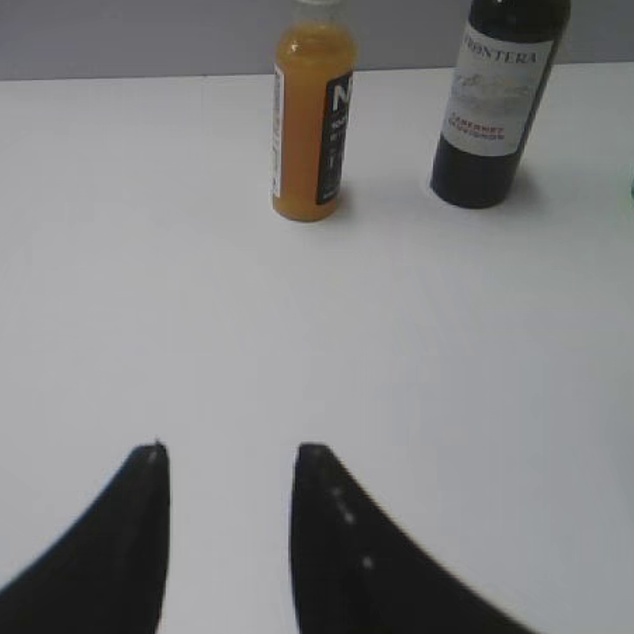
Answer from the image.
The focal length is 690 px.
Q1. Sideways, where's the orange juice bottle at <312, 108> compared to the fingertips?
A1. 5.7 cm to the right.

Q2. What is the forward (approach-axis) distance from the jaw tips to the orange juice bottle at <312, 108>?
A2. 36.1 cm.

